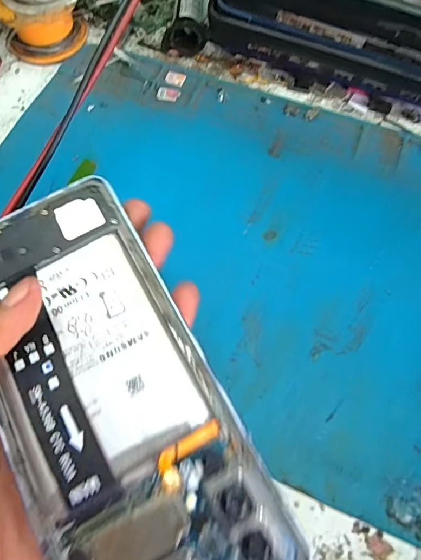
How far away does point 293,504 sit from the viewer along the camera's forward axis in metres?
0.188

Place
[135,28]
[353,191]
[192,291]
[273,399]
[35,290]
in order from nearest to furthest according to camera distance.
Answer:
[35,290], [192,291], [273,399], [353,191], [135,28]

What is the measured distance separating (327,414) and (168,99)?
0.646 feet

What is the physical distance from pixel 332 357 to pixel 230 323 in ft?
0.162

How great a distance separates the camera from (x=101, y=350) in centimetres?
15.6

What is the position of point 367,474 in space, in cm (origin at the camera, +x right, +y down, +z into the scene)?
(6.4, 7.9, 19.1)

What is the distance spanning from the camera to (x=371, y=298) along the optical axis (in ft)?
0.711

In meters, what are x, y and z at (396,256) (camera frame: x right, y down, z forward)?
(0.094, -0.013, 0.225)

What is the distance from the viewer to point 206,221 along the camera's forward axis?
22.9 centimetres

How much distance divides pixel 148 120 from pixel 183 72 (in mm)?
45

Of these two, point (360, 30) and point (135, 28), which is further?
point (135, 28)

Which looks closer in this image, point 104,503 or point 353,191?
point 104,503

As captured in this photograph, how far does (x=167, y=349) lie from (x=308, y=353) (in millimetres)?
79

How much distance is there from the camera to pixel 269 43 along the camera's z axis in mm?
260

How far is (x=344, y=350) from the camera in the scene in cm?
20.9

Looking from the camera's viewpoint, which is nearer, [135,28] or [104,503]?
[104,503]

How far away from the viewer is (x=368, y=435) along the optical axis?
0.197 metres

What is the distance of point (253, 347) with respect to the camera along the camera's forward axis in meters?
0.208

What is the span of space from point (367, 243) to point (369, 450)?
96 millimetres

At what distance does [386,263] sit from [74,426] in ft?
0.539

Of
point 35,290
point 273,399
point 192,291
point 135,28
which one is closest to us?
point 35,290

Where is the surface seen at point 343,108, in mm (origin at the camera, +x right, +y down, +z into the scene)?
(82, -106, 262)

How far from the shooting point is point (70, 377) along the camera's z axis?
15.3 cm
